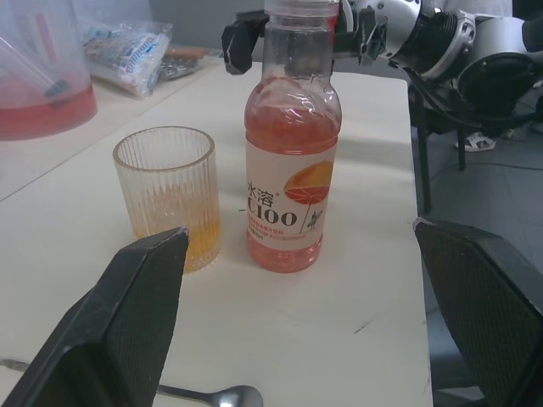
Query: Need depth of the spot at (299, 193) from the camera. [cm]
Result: The estimated depth of the spot at (299, 193) from the camera is 21.5 cm.
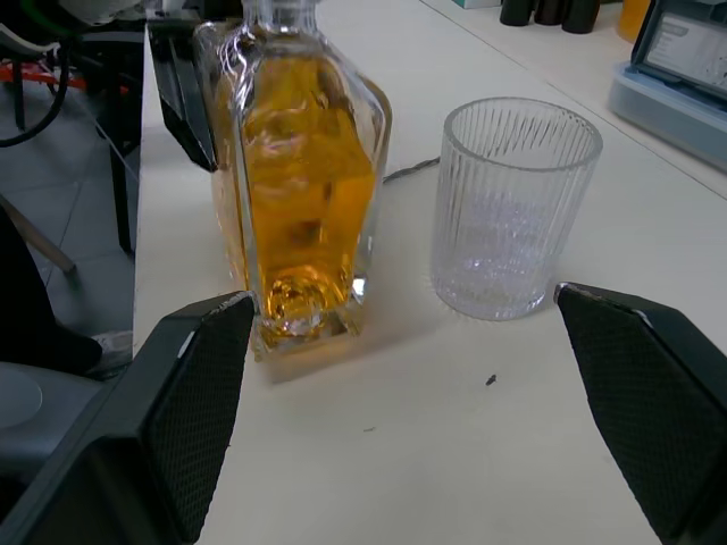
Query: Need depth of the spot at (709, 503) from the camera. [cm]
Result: The estimated depth of the spot at (709, 503) from the camera is 6.3 cm.
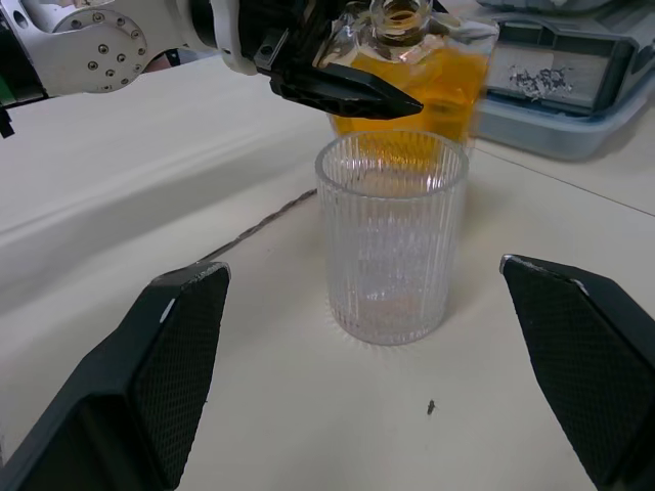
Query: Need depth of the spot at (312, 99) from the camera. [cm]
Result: The estimated depth of the spot at (312, 99) from the camera is 22.9 cm.
